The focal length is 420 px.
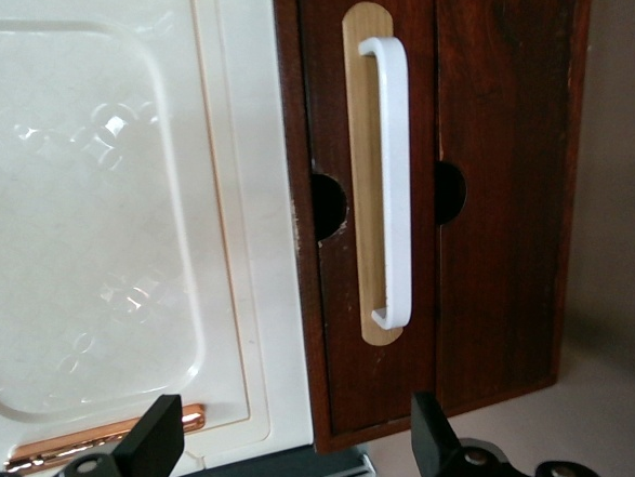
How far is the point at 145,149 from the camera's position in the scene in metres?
0.22

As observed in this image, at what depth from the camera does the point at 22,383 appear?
0.23 m

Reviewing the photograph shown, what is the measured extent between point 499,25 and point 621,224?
5.79 inches

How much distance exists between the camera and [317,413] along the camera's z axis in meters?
0.29

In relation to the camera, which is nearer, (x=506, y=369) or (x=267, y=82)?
(x=267, y=82)

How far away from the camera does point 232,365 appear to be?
0.26 m

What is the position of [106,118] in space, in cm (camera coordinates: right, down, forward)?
(-10.6, -6.0, 21.3)

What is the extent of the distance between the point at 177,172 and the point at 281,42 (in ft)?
0.29

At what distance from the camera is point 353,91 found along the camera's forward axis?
0.24 m

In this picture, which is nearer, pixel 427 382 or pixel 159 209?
pixel 159 209

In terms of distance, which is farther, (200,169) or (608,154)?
(608,154)

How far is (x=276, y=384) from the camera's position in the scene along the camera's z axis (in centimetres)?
27.6

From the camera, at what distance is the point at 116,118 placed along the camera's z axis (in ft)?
0.70

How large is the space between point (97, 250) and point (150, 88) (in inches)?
3.55

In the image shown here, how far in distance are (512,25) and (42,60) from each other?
0.26m

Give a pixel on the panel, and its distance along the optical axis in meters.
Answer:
(105, 198), 0.222 meters

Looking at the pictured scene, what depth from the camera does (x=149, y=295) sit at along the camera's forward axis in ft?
0.79

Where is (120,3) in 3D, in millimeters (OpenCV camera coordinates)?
(-94, -112, 203)

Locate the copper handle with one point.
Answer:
(94,445)
